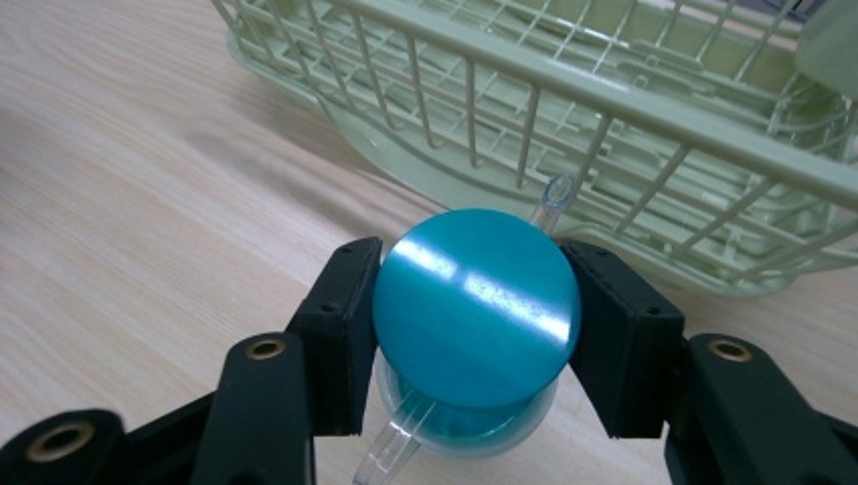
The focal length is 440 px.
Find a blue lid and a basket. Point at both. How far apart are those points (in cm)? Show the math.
Blue lid: at (474, 300), depth: about 7.8 cm
Basket: at (490, 95), depth: about 31.6 cm
Gap across the image: about 12.1 cm
Depth gap = 31.6 - 7.8 = 23.8 cm
Distance = sqrt(gap across the image^2 + depth gap^2) = sqrt(12.1^2 + 23.8^2) = 26.7 cm
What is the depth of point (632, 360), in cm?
6.8
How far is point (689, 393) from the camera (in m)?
0.063
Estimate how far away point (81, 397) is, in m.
0.258
